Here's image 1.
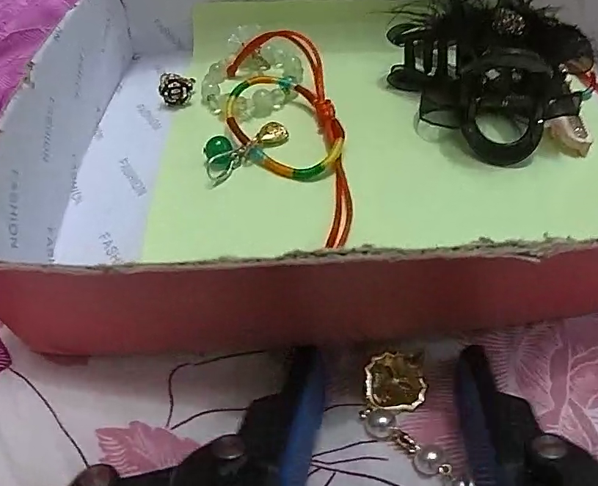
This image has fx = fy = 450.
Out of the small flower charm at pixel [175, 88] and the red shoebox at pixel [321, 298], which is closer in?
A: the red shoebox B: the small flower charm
A
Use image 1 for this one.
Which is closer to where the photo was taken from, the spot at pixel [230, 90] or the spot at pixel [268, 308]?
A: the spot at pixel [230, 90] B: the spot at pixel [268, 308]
B
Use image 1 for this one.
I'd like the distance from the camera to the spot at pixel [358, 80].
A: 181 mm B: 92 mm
A
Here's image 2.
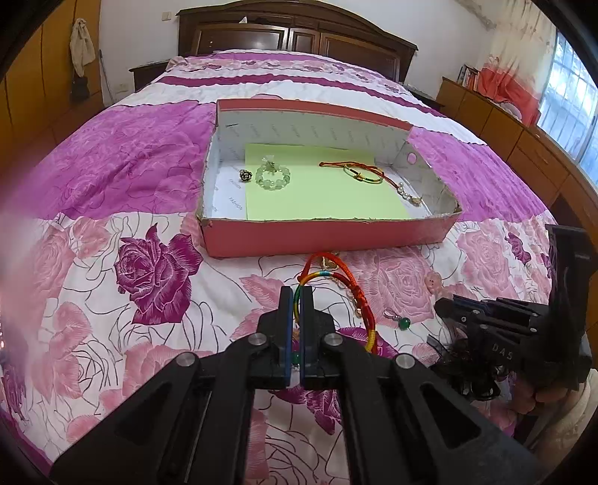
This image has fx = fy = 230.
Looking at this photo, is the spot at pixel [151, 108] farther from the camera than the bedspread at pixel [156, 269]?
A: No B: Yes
B
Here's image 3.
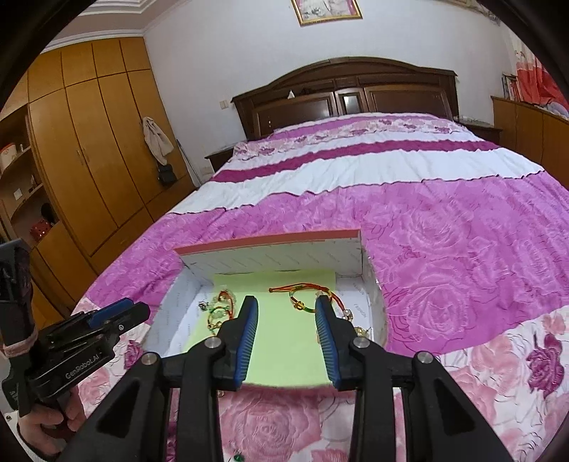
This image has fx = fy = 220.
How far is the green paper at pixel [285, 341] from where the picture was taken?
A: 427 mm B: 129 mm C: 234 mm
C
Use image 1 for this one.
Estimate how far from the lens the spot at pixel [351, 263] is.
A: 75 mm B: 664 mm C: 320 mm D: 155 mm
A
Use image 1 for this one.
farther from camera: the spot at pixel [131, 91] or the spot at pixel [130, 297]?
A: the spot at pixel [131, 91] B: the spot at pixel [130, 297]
A
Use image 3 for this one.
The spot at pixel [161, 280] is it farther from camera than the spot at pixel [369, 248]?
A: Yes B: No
A
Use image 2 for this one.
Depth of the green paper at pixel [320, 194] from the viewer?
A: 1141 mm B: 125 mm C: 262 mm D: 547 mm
C
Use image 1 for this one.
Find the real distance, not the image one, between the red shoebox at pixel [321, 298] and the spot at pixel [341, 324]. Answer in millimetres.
16 mm.
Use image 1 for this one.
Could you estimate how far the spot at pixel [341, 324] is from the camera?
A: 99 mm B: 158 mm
A
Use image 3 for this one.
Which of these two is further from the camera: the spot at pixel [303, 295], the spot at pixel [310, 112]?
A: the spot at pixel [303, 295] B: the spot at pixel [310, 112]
B
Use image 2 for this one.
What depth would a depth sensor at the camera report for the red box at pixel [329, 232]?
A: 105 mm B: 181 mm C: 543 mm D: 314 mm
B
